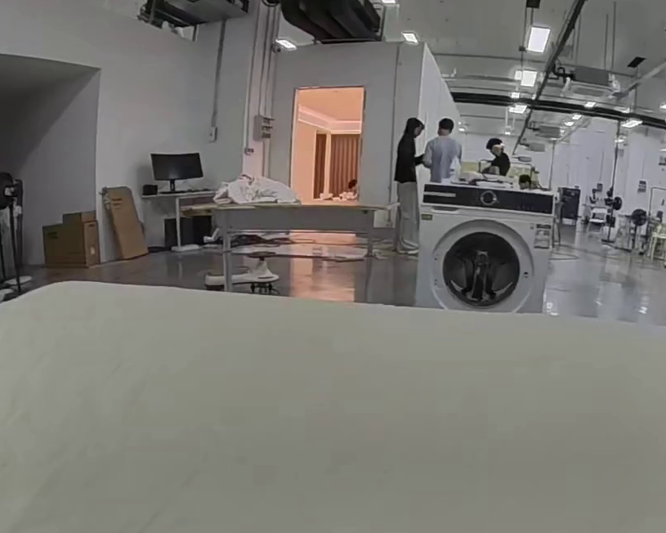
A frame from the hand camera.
The spot at <219, 101> lies at roughly 22.5 feet from the camera.
The spot at <573, 129> lies at roughly 22.7 feet from the camera.
The spot at <158, 137> lies at roughly 20.6 feet from the camera.
The spot at <498, 118> lies at roughly 24.2 feet from the camera.
The spot at <470, 50> lies at roughly 26.5 feet from the camera.
